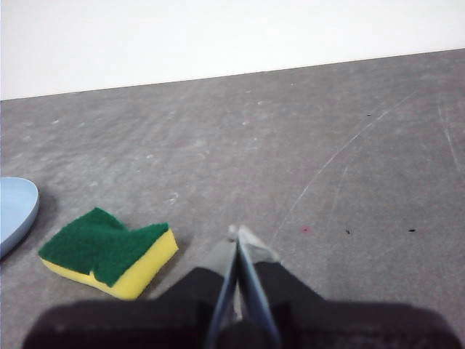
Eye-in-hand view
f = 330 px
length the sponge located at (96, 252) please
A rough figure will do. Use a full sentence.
At full length, the sponge located at (96, 252) measures close to 10 cm.
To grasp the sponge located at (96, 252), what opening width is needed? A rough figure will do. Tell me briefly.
Width-wise, the sponge located at (96, 252) comes in at 6 cm.
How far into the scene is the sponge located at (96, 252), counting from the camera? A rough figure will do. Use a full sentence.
The distance between the camera and the sponge located at (96, 252) comes out to 28 cm.
